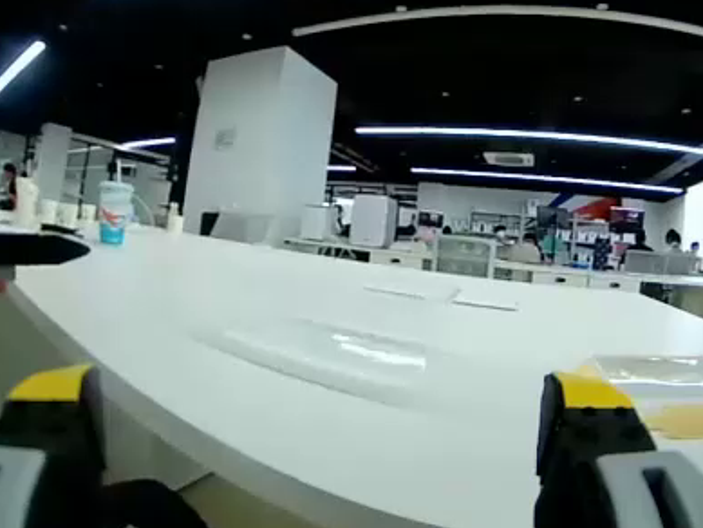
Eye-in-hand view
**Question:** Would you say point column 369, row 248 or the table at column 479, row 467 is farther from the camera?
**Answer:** Point column 369, row 248

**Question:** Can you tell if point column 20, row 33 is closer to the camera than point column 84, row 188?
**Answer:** Yes

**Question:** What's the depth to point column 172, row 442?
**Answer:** Roughly 0.17 m

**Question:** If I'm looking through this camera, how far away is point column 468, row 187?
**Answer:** Roughly 5.31 m

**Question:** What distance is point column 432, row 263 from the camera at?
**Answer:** Roughly 2.63 m

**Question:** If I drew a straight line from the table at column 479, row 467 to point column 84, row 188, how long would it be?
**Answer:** Roughly 6.08 m

